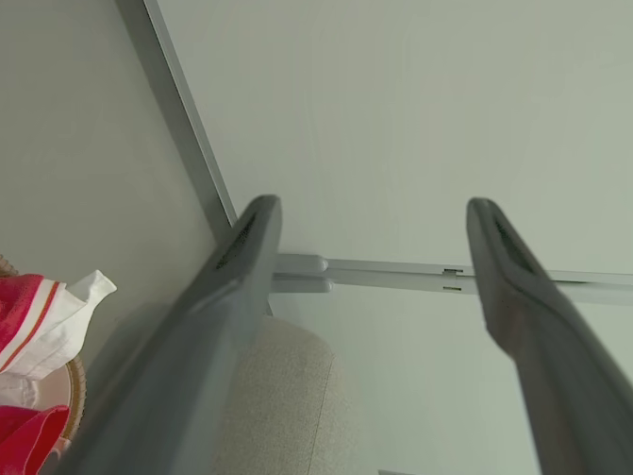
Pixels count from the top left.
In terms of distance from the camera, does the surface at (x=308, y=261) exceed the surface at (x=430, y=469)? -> No.
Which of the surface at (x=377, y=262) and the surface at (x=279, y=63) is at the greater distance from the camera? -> The surface at (x=377, y=262), I'd say.
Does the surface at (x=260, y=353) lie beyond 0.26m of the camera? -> Yes.
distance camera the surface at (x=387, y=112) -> Its depth is about 0.648m.
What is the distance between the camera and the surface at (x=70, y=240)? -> Roughly 0.622m from the viewpoint.
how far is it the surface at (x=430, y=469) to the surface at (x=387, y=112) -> They're about 1.270m apart.
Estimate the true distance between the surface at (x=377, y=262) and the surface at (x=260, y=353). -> I'd say 0.329m.
